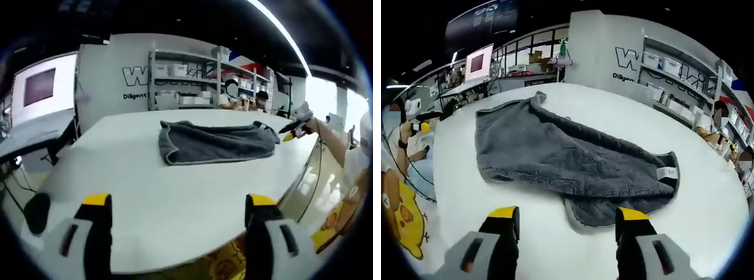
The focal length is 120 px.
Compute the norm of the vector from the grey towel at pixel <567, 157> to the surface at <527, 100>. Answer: The vector from the grey towel at pixel <567, 157> to the surface at <527, 100> has a length of 0.321 m.
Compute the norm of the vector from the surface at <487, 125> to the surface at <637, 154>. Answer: The vector from the surface at <487, 125> to the surface at <637, 154> has a length of 0.428 m.
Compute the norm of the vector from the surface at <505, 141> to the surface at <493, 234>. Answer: The vector from the surface at <505, 141> to the surface at <493, 234> has a length of 0.217 m.
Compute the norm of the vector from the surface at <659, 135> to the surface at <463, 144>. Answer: The vector from the surface at <659, 135> to the surface at <463, 144> has a length of 0.677 m.
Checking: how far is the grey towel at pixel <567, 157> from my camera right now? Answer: From where the picture was taken, the grey towel at pixel <567, 157> is about 0.221 m away.
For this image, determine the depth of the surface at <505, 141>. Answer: The range from the camera to the surface at <505, 141> is 0.238 m.
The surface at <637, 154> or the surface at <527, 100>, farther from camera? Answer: Between the surface at <527, 100> and the surface at <637, 154>, the one that lies farther from the camera is the surface at <527, 100>.
